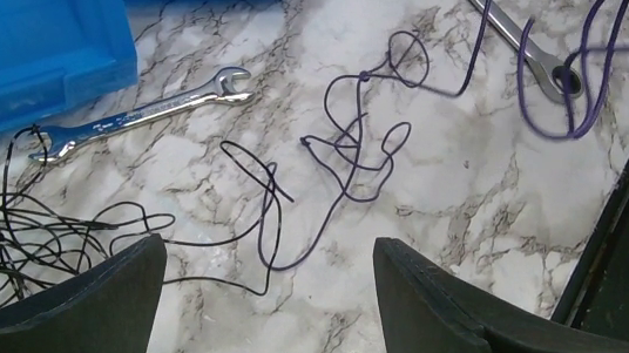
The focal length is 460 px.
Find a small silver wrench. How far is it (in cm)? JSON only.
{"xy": [220, 90], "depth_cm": 31.5}
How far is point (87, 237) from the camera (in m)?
0.258
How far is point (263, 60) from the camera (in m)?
0.339
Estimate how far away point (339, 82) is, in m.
0.347
